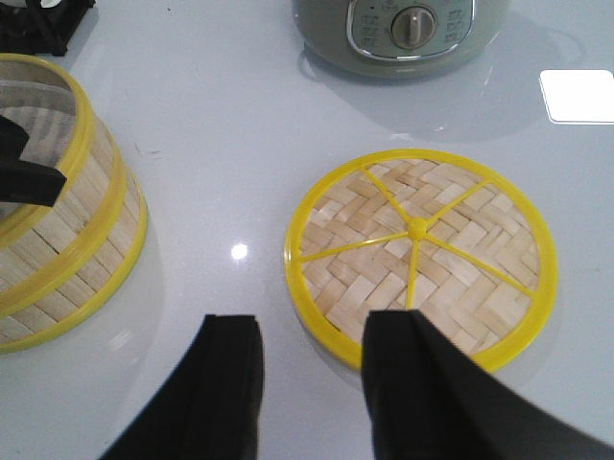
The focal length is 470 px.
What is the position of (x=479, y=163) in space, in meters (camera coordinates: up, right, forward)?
(0.055, 0.173, 0.467)

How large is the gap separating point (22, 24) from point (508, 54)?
603 millimetres

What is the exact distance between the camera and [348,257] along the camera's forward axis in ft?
1.251

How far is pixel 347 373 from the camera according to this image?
361 millimetres

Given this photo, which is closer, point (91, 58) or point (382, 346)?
point (382, 346)

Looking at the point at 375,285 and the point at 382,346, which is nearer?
the point at 382,346

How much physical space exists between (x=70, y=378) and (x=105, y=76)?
1.230 ft

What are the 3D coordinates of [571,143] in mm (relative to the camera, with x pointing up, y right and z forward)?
(75, 265, 472)

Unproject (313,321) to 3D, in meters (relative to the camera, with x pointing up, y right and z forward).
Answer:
(-0.079, 0.007, 0.364)

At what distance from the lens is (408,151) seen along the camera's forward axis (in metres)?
0.456

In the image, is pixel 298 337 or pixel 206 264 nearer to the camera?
pixel 298 337

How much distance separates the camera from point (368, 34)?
467 mm

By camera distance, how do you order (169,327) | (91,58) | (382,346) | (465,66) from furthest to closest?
(91,58)
(465,66)
(169,327)
(382,346)

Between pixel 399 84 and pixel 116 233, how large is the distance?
34.4 centimetres

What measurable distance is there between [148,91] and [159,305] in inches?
11.19

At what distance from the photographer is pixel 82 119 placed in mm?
347

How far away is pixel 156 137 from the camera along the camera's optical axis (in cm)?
52.1

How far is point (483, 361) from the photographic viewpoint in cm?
33.9

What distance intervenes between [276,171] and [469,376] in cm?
41.1

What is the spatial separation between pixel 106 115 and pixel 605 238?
0.524m

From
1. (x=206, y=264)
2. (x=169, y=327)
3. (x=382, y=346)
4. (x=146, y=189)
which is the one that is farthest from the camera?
(x=146, y=189)

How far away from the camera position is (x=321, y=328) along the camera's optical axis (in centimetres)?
36.0

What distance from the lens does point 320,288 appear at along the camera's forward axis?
1.233ft
